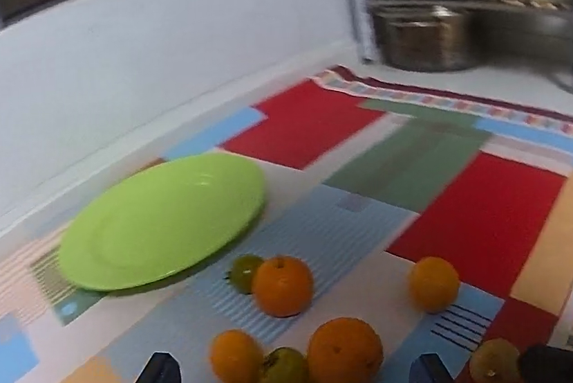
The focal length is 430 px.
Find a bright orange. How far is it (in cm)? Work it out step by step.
Position in the image: (343, 350)
Edge pixels: (309, 339), (377, 372)
Size in pixels = √((377 - 309)² + (372 - 339)²) = 76 px
Physical size ≈ 4.0 cm
Distance = focal length · physical size / size in pixels = 430 · 4.0 / 76 = 22.6 cm
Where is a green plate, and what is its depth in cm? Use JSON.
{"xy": [174, 213], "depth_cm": 41.5}
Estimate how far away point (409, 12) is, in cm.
59.3
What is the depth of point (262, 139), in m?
0.527
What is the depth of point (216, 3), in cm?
50.9
